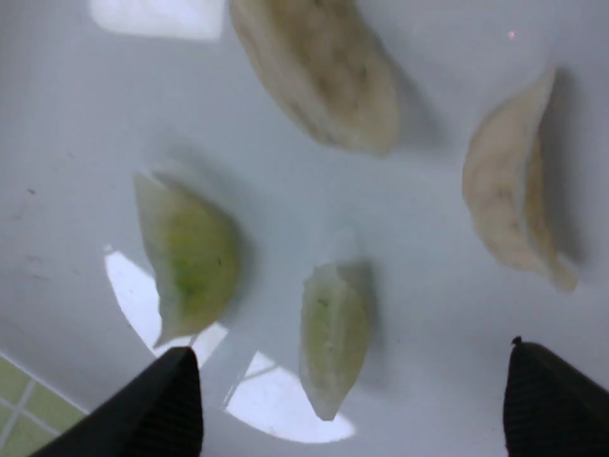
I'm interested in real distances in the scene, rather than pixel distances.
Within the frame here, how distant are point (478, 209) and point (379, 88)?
49 millimetres

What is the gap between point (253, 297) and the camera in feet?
0.668

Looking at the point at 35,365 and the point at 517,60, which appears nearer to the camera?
the point at 517,60

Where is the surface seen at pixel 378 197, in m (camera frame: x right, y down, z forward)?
(0.024, -0.010, 0.182)

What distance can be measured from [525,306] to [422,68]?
0.084 meters

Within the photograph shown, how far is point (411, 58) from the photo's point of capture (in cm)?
16.4

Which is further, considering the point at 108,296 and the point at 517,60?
the point at 108,296

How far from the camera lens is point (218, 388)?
0.717 feet

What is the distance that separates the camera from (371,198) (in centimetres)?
18.3

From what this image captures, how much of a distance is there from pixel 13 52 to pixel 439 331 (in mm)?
164

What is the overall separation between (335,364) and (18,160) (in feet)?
0.420

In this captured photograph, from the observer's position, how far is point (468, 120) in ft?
0.550

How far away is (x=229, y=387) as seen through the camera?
0.713 feet

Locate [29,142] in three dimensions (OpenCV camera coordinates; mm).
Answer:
(-92, -29, 199)

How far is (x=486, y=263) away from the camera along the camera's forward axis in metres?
0.183

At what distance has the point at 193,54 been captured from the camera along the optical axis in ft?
0.580

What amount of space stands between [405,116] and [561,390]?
101 millimetres

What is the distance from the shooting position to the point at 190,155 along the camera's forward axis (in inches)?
7.46

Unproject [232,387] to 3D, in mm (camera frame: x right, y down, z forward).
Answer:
(-27, 60, 217)
